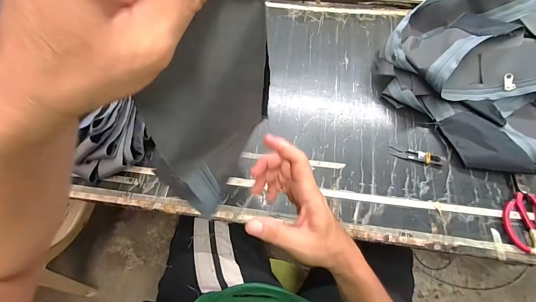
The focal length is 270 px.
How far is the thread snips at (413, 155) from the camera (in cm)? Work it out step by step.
Opposite edges: (390, 153), (445, 161)
Real span ~ 11.3 cm
Span in pixels = sqrt((445 - 390)**2 + (161 - 153)**2) = 56 px
Depth = focal length * real span / span in pixels = 270 * 11.3 / 56 = 54.5 cm
